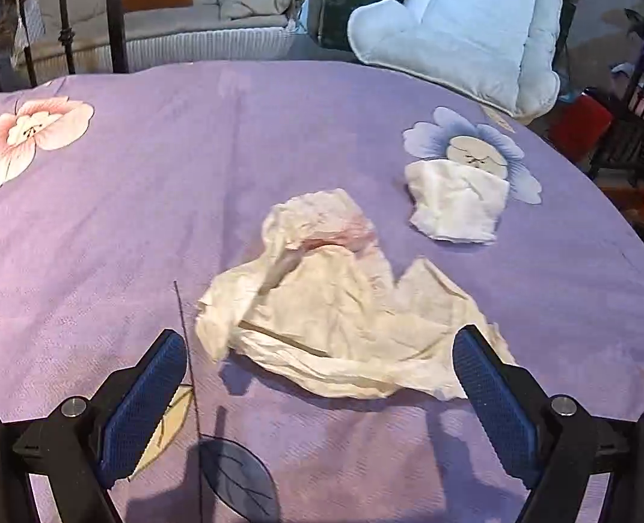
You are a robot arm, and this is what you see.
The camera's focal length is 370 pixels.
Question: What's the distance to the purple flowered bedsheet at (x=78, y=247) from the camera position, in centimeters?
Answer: 19.8 cm.

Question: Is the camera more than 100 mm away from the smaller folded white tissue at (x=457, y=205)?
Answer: Yes.

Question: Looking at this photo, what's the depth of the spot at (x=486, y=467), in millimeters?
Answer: 143 mm.

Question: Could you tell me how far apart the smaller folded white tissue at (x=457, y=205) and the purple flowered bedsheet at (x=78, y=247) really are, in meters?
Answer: 0.260 m.

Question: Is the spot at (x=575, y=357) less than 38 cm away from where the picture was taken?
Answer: Yes.

